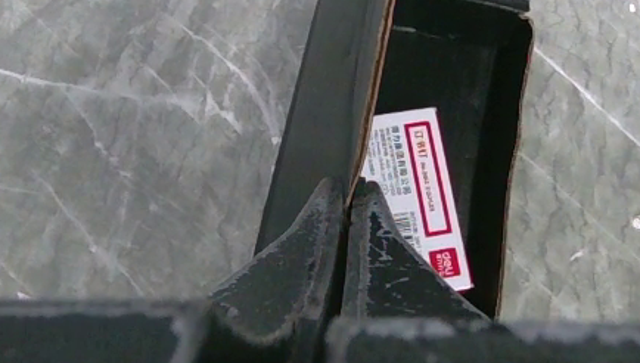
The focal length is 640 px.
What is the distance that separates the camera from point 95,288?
0.816ft

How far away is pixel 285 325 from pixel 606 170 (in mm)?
217

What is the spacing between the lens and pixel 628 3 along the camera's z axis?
0.886ft

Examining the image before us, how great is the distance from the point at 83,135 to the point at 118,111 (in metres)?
0.016

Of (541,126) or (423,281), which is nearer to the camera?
(423,281)

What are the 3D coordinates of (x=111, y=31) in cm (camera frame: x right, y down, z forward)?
(-8.8, -6.4, 27.5)

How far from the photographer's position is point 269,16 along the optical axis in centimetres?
27.4

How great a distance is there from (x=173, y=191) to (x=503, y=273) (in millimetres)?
130

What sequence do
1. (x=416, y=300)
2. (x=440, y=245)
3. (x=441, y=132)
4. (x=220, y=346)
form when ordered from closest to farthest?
1. (x=220, y=346)
2. (x=416, y=300)
3. (x=440, y=245)
4. (x=441, y=132)

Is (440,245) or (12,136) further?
(12,136)

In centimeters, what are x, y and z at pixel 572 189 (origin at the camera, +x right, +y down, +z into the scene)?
(10.2, 0.3, 25.0)

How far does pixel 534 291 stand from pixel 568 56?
4.01 inches

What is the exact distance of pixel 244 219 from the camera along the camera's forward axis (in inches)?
9.96

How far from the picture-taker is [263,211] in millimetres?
244

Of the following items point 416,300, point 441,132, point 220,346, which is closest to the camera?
point 220,346

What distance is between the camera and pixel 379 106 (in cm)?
26.1

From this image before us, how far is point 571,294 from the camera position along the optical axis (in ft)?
0.788

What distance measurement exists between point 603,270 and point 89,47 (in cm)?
22.8

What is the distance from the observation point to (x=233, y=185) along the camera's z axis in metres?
0.256

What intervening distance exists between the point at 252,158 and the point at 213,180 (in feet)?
0.058

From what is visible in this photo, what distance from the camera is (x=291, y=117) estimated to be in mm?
251

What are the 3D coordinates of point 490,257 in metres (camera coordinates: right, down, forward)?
(0.064, 0.028, 0.237)
